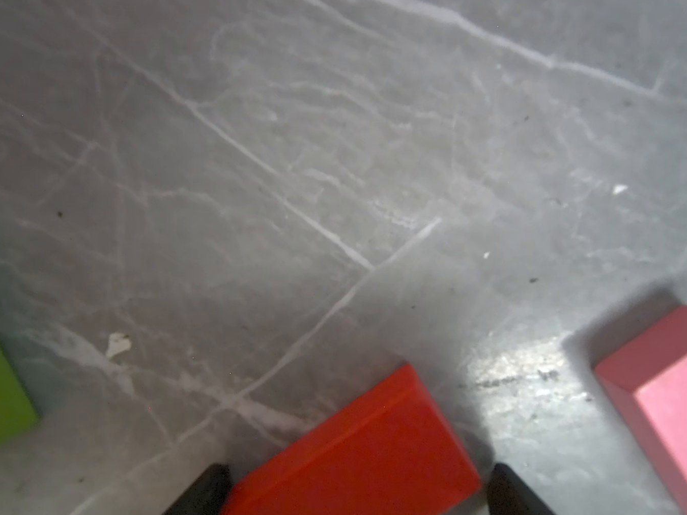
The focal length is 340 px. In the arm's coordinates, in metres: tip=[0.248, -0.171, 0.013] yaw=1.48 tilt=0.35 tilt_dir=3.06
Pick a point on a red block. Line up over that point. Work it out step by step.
Red block: pixel (348, 481)
Going straight down, the gripper lands at: (357, 486)
Error right in the image ≈ -0.002 m
Error up in the image ≈ 0.010 m
Image right, in the arm's axes = (cos(yaw), sin(yaw)) = (cos(1.48), sin(1.48)) = (0.091, 0.996)
Image up, in the arm's axes = (-sin(yaw), cos(yaw)) = (-0.996, 0.091)
Move = error right × image right + error up × image up = -0.002 × (0.091, 0.996) + 0.010 × (-0.996, 0.091) = (-0.010, -0.001) m
New position = tip + move = (0.248, -0.171) + (-0.010, -0.001) = (0.238, -0.172) m
Distance to move = √((-0.010)² + (-0.001)²) = 0.010 m
Lined up to begin with (within 0.02 m)? 0.010 < 0.02, so yes
